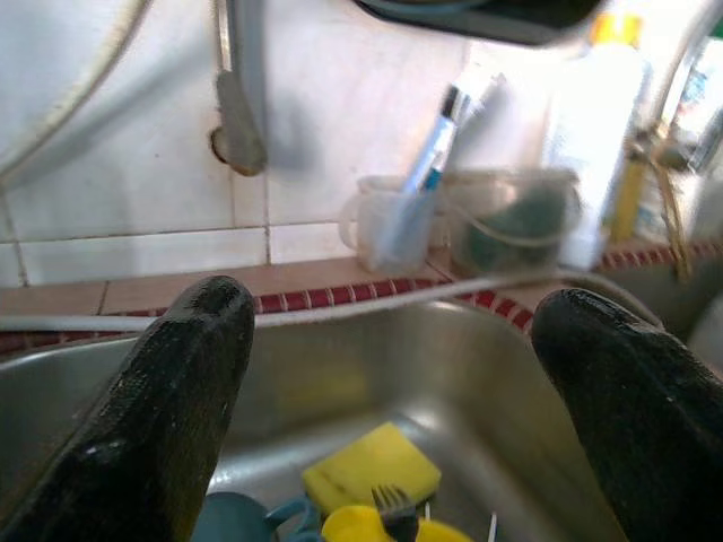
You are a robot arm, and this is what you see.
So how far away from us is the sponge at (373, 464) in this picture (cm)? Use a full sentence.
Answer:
In this image, the depth of the sponge at (373, 464) is roughly 37.6 cm.
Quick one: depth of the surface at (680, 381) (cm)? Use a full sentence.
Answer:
As far as I can tell, the surface at (680, 381) is 6.6 cm from the camera.
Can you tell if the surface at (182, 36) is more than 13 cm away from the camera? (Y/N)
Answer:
Y
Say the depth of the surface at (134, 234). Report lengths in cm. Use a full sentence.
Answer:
The camera's distance to the surface at (134, 234) comes out to 37.1 cm.
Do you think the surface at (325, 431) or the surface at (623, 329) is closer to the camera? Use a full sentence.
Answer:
The surface at (325, 431) and the surface at (623, 329) differ in depth, and the closer of them is the surface at (623, 329).
